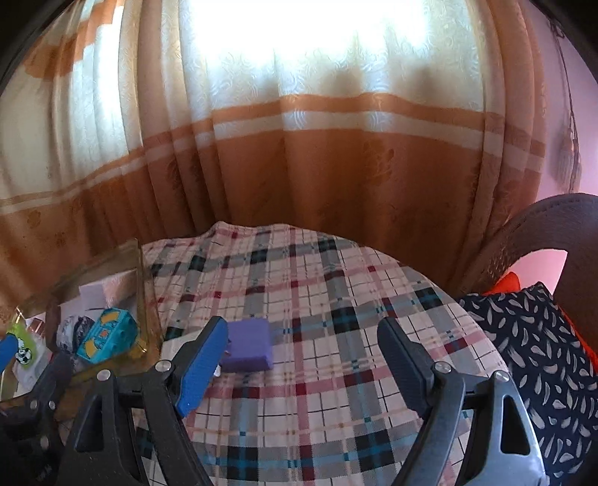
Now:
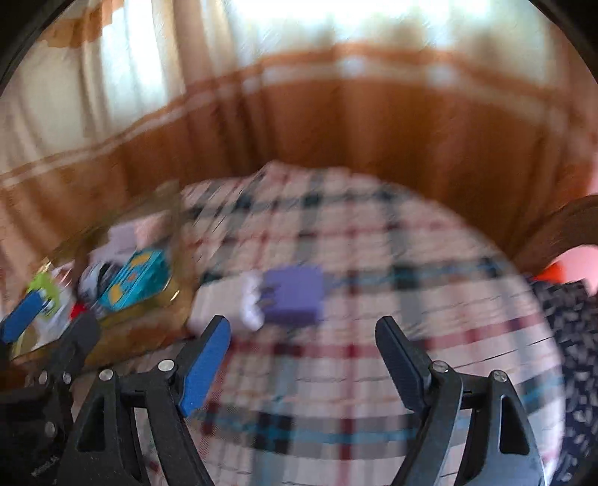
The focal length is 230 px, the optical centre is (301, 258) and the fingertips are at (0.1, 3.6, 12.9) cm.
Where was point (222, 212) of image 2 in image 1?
[178, 271]
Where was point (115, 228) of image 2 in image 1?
[85, 286]
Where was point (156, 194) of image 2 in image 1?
[119, 250]
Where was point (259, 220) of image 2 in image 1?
[212, 277]
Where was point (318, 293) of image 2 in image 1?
[268, 341]
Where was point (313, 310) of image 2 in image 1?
[265, 356]
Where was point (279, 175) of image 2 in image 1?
[228, 232]
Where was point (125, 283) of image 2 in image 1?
[98, 339]
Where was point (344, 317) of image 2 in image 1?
[292, 360]
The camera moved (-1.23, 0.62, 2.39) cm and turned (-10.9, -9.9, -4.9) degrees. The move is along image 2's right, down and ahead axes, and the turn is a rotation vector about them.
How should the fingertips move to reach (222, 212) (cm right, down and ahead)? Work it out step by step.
Same point in image 1: (178, 271)
Lens distortion: too large to triangulate
Depth ≈ 26.3 cm
Right of the camera ≈ -9.6 cm
Down from the camera ≈ -5.5 cm
From the fingertips = (right, down, depth) - fingertips = (-9.6, -5.5, 26.3) - (0.1, 3.6, 12.9) = (-9.7, -9.1, 13.4) cm
Between the fingers? no
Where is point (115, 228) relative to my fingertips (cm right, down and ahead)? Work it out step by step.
Same point in image 1: (85, 286)
Lens distortion: too large to triangulate
Depth ≈ 16.0 cm
Right of the camera ≈ -17.2 cm
Down from the camera ≈ -2.7 cm
From the fingertips = (right, down, depth) - fingertips = (-17.2, -2.7, 16.0) - (0.1, 3.6, 12.9) = (-17.3, -6.3, 3.1) cm
Between the fingers? no
